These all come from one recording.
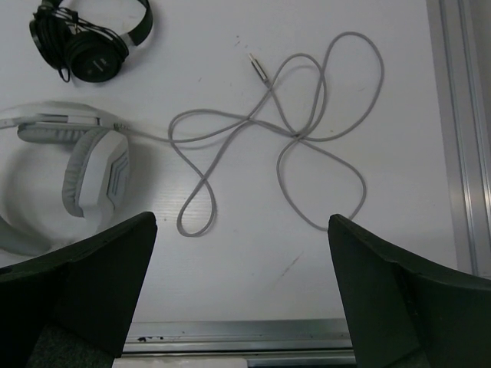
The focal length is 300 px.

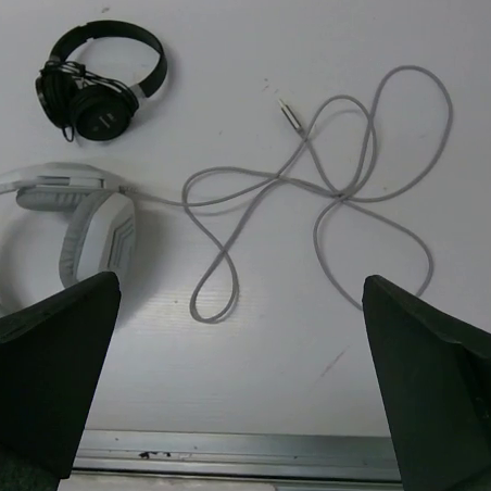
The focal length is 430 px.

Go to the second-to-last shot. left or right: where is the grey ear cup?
Left
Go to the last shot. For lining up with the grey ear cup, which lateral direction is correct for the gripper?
Left
